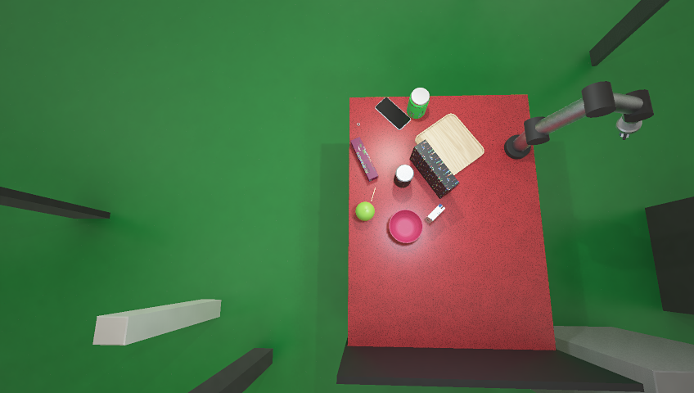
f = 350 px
Which one is closer up, the jar @ (418, 102) or the spot at (613, 102)? Use a full sentence.

Weighing the jar @ (418, 102) against the spot at (613, 102) for camera distance, the nearer is the spot at (613, 102).

For this image, determine the depth of the bowl @ (406, 226). (in meters) Tell me briefly.

Measured from the camera, the bowl @ (406, 226) is 1.47 metres away.

camera to the spot at (421, 152) distance pls
(in meters) Answer in a sentence.

The distance between the camera and the spot at (421, 152) comes out to 1.38 metres.

Checking: how far is the box @ (433, 169) from my camera right now (meters)? Use a full sentence.

Seen from the camera, the box @ (433, 169) lies at a depth of 1.36 metres.

What is the depth value of the phone @ (393, 113) (meters)? Tell me briefly.

Measured from the camera, the phone @ (393, 113) is 1.58 metres away.

